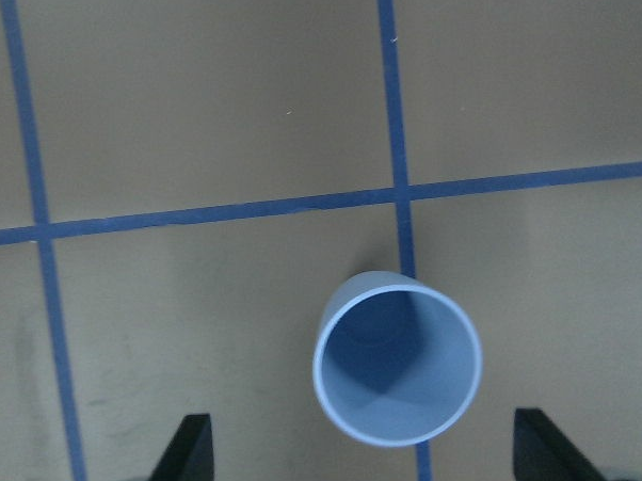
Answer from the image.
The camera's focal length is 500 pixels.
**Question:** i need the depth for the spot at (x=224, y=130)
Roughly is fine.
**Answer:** about 32 cm

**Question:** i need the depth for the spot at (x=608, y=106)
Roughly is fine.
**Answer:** about 32 cm

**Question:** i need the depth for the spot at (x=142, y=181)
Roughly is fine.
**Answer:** about 32 cm

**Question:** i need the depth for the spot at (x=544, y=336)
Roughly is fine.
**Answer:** about 34 cm

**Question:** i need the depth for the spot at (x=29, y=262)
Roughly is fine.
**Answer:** about 32 cm

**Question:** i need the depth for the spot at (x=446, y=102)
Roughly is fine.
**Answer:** about 32 cm

